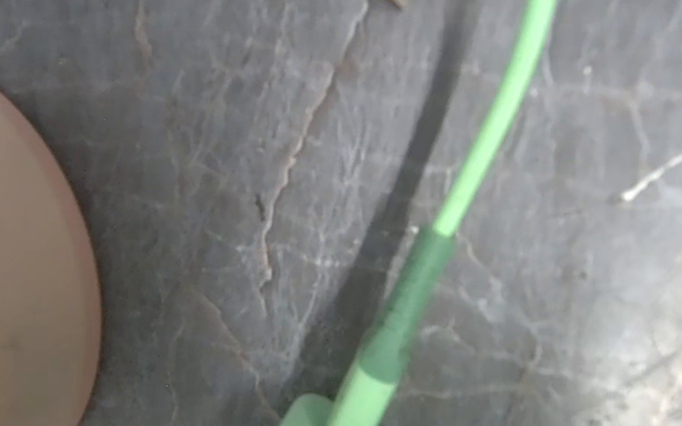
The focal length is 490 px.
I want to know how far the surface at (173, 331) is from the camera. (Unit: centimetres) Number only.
10.2
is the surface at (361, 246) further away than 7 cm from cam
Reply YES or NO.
YES
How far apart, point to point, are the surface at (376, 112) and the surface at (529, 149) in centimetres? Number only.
2.7
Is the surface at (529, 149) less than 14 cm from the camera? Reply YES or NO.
YES
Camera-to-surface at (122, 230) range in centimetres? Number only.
10.2
